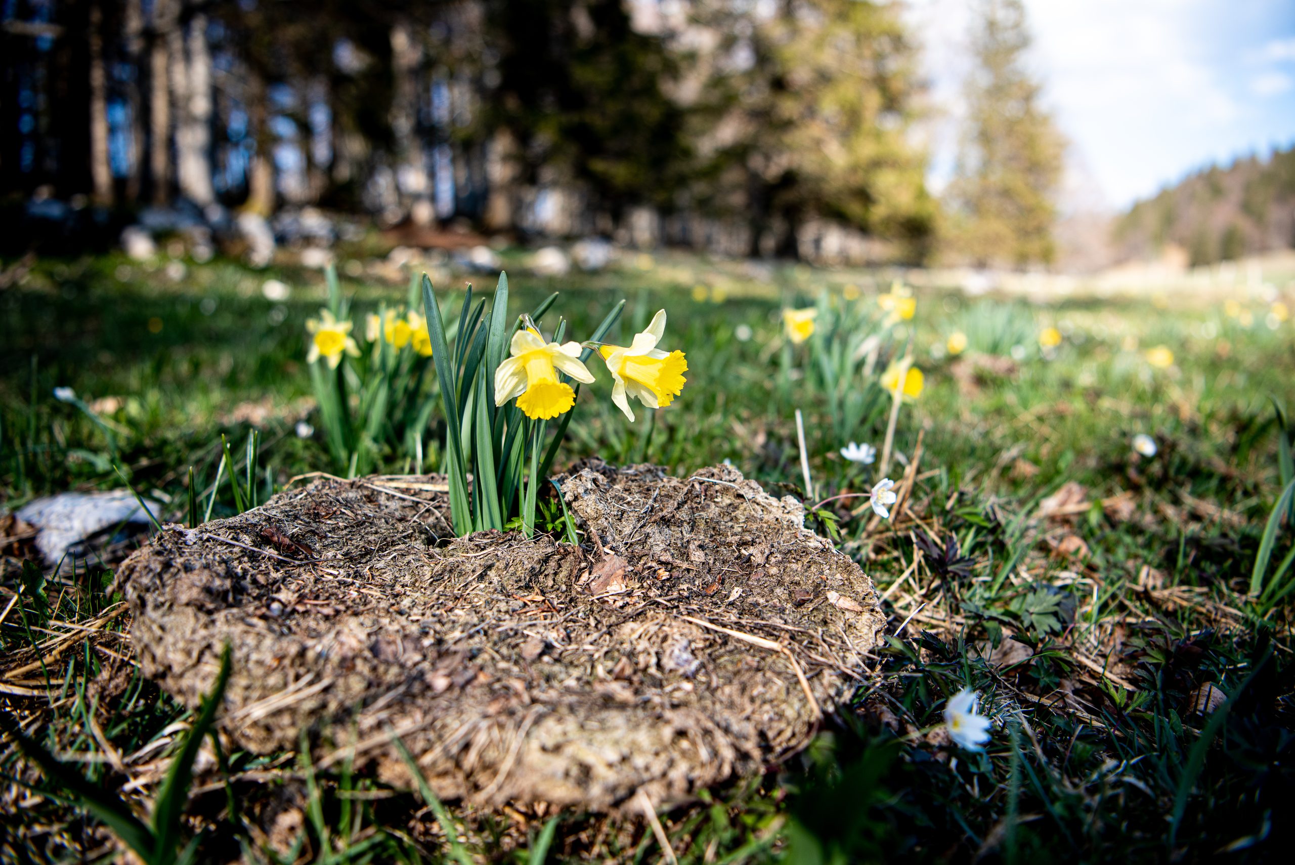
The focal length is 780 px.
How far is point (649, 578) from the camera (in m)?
0.368
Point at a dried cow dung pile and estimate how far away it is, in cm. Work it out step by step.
Location: (513, 634)
Endpoints: (135, 624), (875, 640)
Apparent span = sqrt((875 - 135)**2 + (640 - 624)**2) = 740 px
True span ~ 30.9 cm
Distance from the camera = focal length * true span / apparent span = 780 * 30.9 / 740 = 32.6 cm
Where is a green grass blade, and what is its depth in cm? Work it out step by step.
Location: (451, 411)
Endpoints: (425, 274), (466, 532)
Apparent span = sqrt((466 - 425)**2 + (532 - 274)**2) = 261 px
True span ~ 12.7 cm
Distance from the camera = focal length * true span / apparent span = 780 * 12.7 / 261 = 38.0 cm
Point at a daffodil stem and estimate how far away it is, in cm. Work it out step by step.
Location: (894, 416)
Endpoints: (881, 477), (905, 358)
Apparent span = sqrt((905 - 881)**2 + (477 - 358)**2) = 121 px
True span ~ 8.2 cm
Distance from the camera = focal length * true span / apparent span = 780 * 8.2 / 121 = 52.9 cm
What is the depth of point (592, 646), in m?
0.329
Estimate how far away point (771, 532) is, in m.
0.398
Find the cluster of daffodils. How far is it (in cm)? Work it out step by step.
Location: (565, 359)
Endpoints: (495, 377), (687, 367)
Apparent span = sqrt((687 - 495)**2 + (377 - 367)**2) = 192 px
True span ~ 8.8 cm
Distance from the camera = focal length * true span / apparent span = 780 * 8.8 / 192 = 35.8 cm
